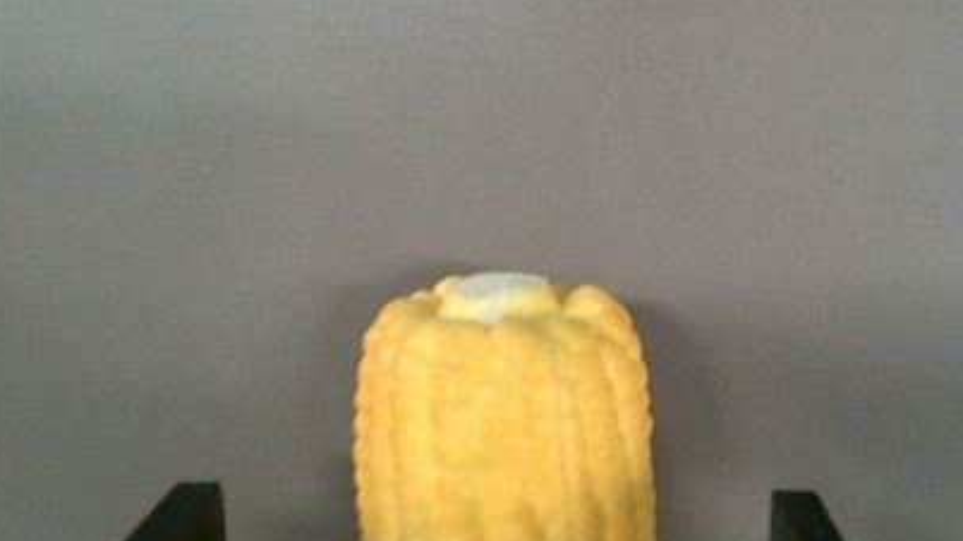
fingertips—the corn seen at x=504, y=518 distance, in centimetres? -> 1.9
